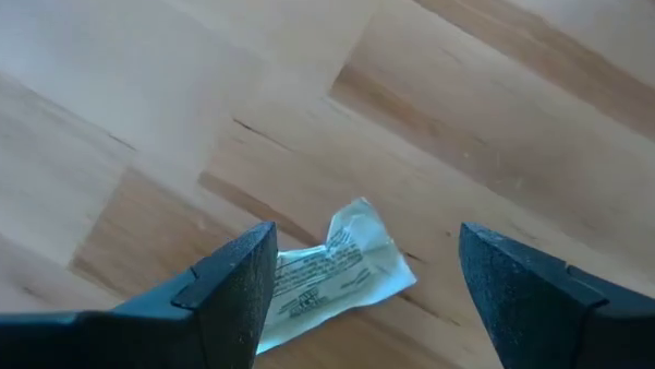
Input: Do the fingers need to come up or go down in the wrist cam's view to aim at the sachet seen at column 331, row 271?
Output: Down
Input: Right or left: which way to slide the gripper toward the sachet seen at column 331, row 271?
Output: Left
